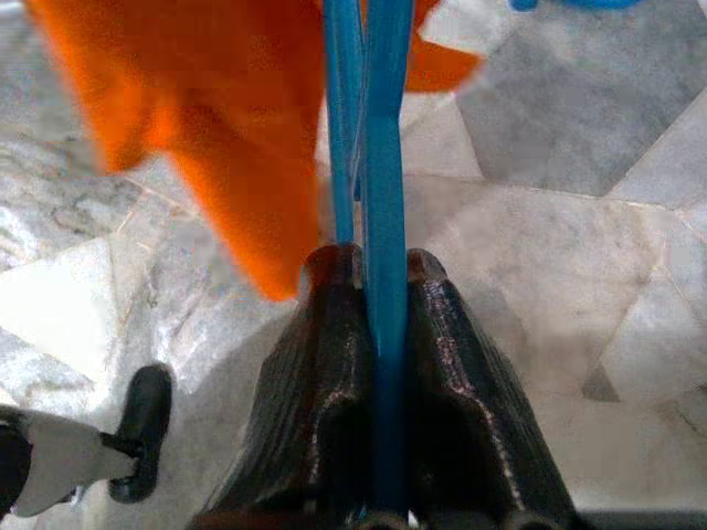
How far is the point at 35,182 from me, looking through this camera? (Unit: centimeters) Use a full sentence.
The z-distance from the camera to the point at 35,182 is 75.5 cm.

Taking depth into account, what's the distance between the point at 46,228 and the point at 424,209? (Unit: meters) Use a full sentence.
The Euclidean distance from the point at 46,228 to the point at 424,209 measures 0.618 m.

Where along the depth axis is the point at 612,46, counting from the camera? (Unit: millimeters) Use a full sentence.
Looking through the camera, the point at 612,46 is about 738 mm away.

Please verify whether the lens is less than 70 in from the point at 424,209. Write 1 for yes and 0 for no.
1

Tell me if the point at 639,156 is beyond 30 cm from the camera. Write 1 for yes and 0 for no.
1

